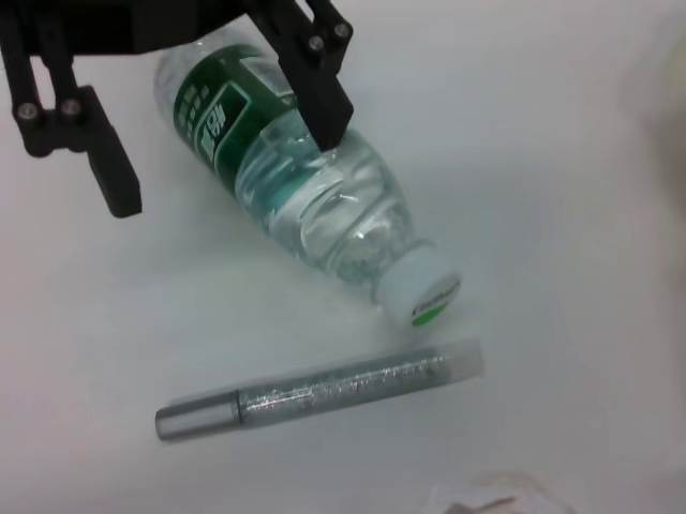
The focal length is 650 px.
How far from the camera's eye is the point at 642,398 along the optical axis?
0.829ft

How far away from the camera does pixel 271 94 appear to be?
27.8 cm

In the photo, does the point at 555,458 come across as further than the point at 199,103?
No

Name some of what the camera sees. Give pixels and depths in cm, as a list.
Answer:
- glue stick (322,391): 25.3 cm

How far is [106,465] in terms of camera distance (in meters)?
0.253

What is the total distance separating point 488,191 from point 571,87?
8.6 cm

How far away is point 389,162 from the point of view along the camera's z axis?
330mm

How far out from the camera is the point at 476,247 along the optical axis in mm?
297

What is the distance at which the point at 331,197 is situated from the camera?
25.6 cm

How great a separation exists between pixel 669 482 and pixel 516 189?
0.470 feet

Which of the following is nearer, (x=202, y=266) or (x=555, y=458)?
(x=555, y=458)

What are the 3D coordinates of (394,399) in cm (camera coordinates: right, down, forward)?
(1.8, 5.6, 25.9)

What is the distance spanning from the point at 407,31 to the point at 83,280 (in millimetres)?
229

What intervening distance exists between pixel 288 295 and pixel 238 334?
0.028 metres

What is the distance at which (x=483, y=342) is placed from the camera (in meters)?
0.271

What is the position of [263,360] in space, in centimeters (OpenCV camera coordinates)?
(-3.7, 4.3, 27.3)

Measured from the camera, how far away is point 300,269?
297 mm

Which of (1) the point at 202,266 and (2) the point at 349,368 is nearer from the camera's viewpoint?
(2) the point at 349,368
